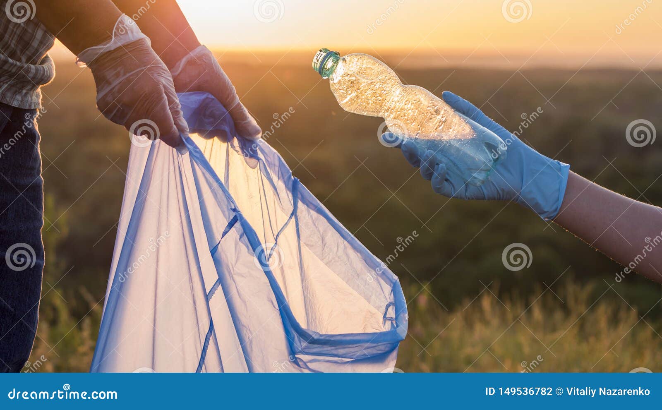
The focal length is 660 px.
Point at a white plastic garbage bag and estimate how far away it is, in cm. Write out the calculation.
Pixel: (240, 267)
Opposite edges: (123, 207), (396, 350)
Size in the image = √((396 − 123)² + (350 − 207)²) = 308 px
True size ≈ 30.3 cm
Depth = focal length × true size ÷ size in the image = 660 × 30.3 ÷ 308 = 64.9 cm
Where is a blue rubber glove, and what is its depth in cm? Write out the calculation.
Pixel: (504, 176)
Opposite edges: (382, 135), (564, 190)
Size in the image = √((564 − 382)² + (190 − 135)²) = 190 px
True size ≈ 20.1 cm
Depth = focal length × true size ÷ size in the image = 660 × 20.1 ÷ 190 = 69.8 cm
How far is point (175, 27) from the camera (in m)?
0.76
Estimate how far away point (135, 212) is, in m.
0.65
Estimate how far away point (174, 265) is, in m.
0.65
